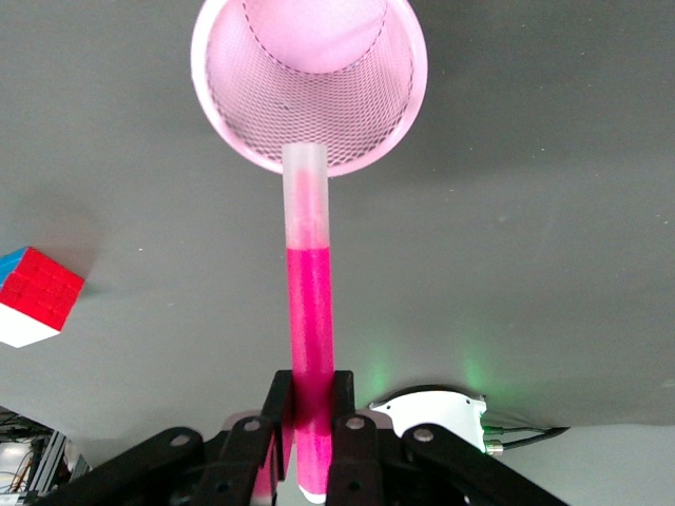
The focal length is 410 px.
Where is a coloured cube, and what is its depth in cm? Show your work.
Location: (40, 290)
Endpoints: (42, 254), (42, 338)
Span in the image = 338 - 254 = 84 px
Real span ≈ 7.6 cm
Depth = focal length * real span / span in the image = 410 * 7.6 / 84 = 37.1 cm
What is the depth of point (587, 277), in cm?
41.6
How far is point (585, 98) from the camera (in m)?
0.266
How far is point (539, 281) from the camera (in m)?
0.420
